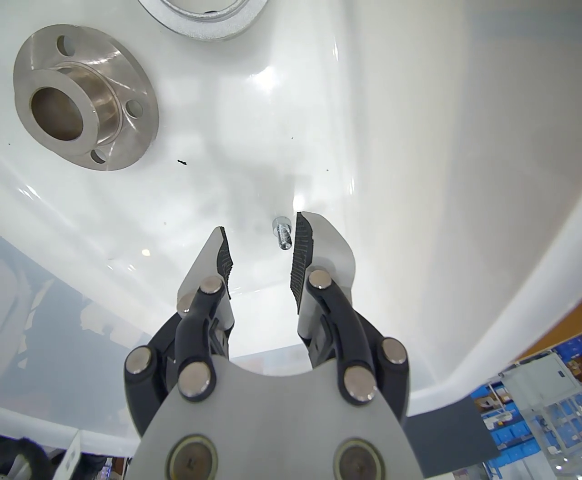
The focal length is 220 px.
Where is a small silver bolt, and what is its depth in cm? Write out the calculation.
Pixel: (281, 233)
Edge pixels: (282, 216), (282, 249)
Apparent span = 249 - 216 = 33 px
True span: about 2.1 cm
Distance = focal length * true span / apparent span = 220 * 2.1 / 33 = 14.0 cm
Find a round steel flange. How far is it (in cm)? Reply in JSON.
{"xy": [86, 94], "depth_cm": 7.0}
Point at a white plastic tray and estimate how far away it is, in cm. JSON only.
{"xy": [408, 181], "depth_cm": 13.2}
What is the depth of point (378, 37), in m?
0.084
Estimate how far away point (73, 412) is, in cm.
11.0
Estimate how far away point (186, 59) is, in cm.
8.5
